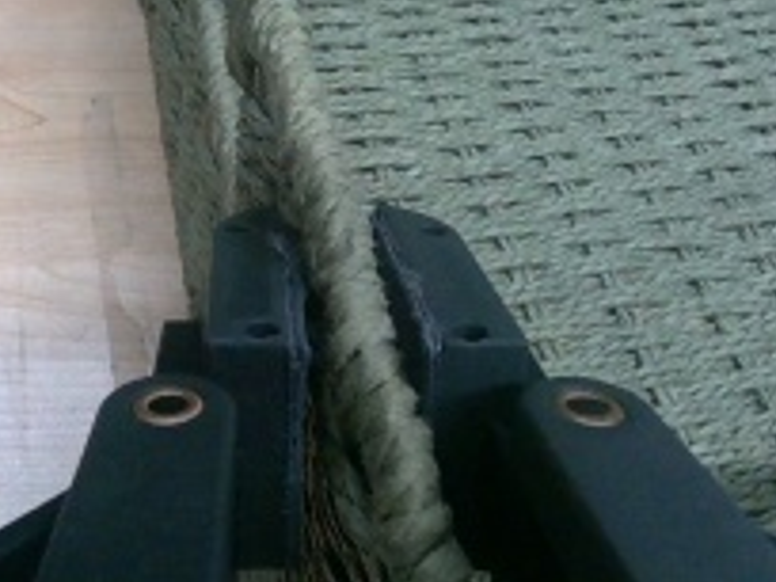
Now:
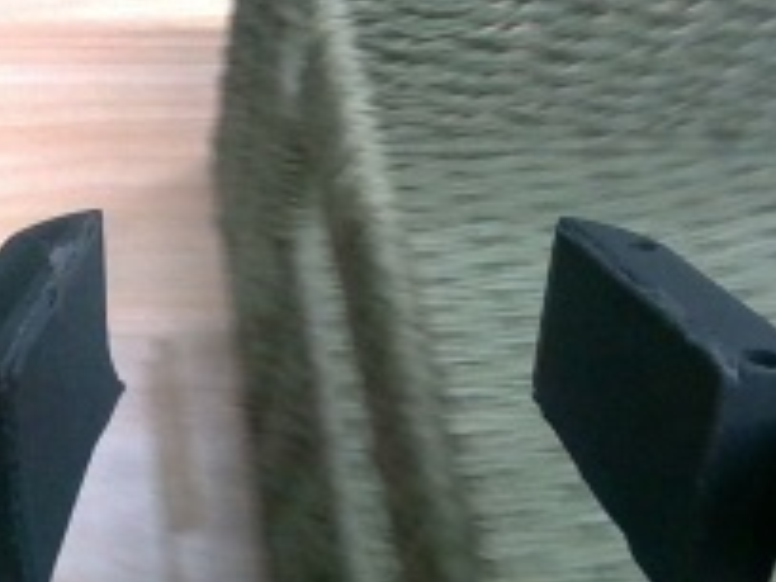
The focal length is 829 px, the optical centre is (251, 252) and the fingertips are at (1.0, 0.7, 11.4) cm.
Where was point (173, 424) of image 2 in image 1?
[102, 165]
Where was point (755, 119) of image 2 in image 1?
out of view
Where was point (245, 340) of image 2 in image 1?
[166, 98]
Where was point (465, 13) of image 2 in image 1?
out of view
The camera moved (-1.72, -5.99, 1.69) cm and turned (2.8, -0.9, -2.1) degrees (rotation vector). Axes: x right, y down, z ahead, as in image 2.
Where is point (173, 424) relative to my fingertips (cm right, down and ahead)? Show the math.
Match in image 1: (102, 165)
Lens distortion: small
Corrected for the turn = (102, 165) rotated by (-2.8, 0.9, 2.1) degrees = (119, 201)
Disparity in y = 201 − 424 = -223 px
Pixels from centre = 201 − 252 = -51 px
Depth = (focal length × move down − pixels from centre × move ahead) / disparity = (829 × (-5.99) − (-51) × 1.69) / (-223) = (-4965.71 − (-86.19)) / (-223) = -4879.52 / (-223) = 21.9 cm
Right of the camera = (x − centre x) × depth / focal length = (173 − 251) × 21.9 / 829 = -2.1 cm
Down from the camera = (y − centre y) × depth / focal length = (424 − 252) × 21.9 / 829 = 4.5 cm
From the fingertips = (right, down, depth) − fingertips = (-2.1, 4.5, 21.9) − (1.0, 0.7, 11.4) = (-3.1, 3.8, 10.5) cm
If I closed now, would that point be between the fingertips? no
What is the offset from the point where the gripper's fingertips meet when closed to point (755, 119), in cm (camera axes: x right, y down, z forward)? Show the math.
Match in image 1: out of view, so can't triangulate
Depth by eye ≈ 29.2 cm
Right of the camera = (x − centre x) × depth / focal length = (755 − 251) × 29.2 / 829 = 17.8 cm
Down from the camera = (y − centre y) × depth / focal length = (119 − 252) × 29.2 / 829 = -4.7 cm
From the fingertips = (right, down, depth) − fingertips = (17.8, -4.7, 29.2) − (1.0, 0.7, 11.4) = (16.8, -5.4, 17.8) cm
If I closed now, would that point be between the fingertips? no
